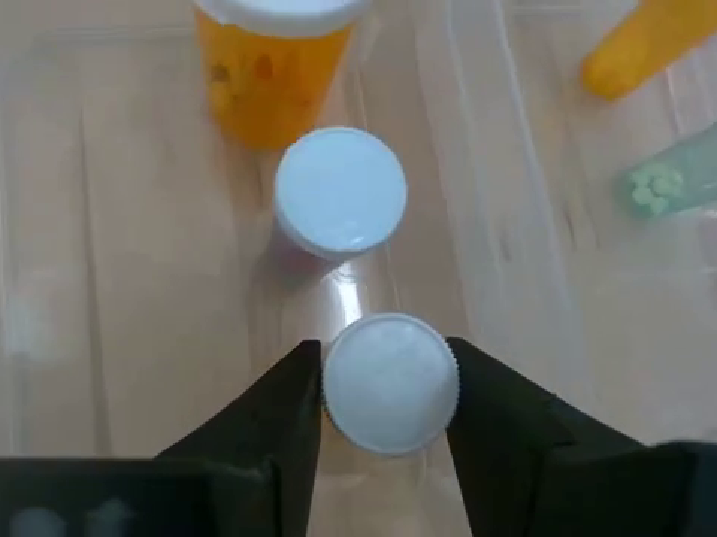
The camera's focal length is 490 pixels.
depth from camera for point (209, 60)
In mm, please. 127 millimeters
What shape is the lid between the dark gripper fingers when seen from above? It is round, like a disc.
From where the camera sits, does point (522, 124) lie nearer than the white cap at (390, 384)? no
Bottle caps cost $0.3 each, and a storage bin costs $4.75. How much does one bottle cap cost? $0.3 each
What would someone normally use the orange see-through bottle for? It is normally used to store pills or other medication.
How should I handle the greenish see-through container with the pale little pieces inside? Keep it closed and lift it gently so the small pieces inside don't spill.
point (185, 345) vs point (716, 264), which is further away point (716, 264)
